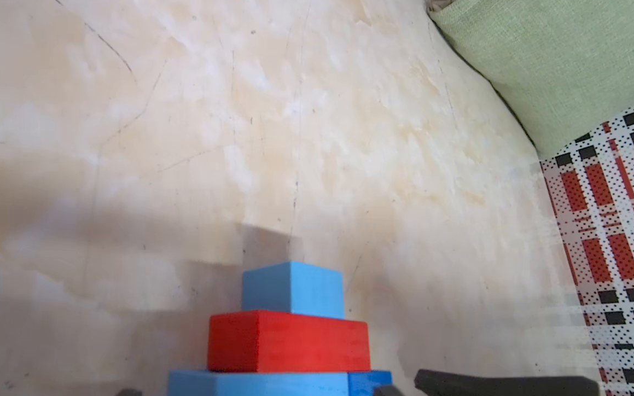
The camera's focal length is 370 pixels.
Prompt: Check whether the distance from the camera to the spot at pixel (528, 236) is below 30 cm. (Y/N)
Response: N

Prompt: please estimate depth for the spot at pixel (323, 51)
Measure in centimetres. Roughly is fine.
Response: about 27 cm

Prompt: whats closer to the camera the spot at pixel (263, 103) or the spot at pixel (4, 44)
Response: the spot at pixel (4, 44)

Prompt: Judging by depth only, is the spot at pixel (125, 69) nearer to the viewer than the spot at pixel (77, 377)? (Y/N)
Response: N

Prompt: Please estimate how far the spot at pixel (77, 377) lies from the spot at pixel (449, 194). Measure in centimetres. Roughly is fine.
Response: about 33 cm

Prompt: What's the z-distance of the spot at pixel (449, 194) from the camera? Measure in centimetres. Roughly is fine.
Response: about 37 cm

